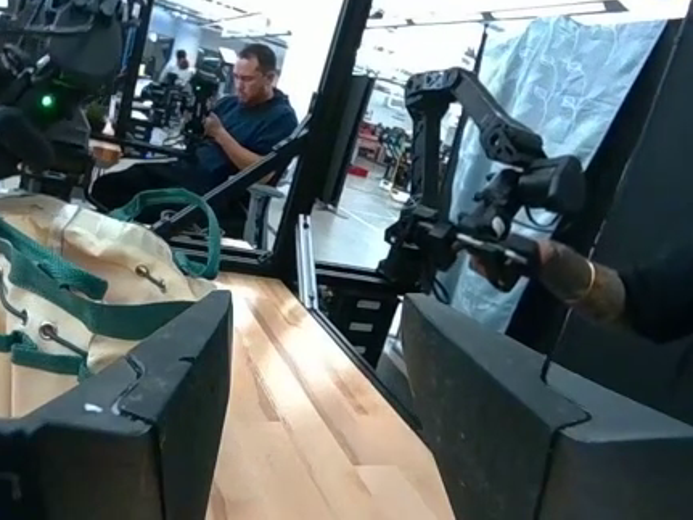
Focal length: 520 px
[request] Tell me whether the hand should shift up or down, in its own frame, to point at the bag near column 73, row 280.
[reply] down
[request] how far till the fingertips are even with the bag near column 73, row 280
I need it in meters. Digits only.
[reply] 0.146
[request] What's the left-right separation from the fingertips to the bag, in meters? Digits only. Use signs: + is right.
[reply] -0.113
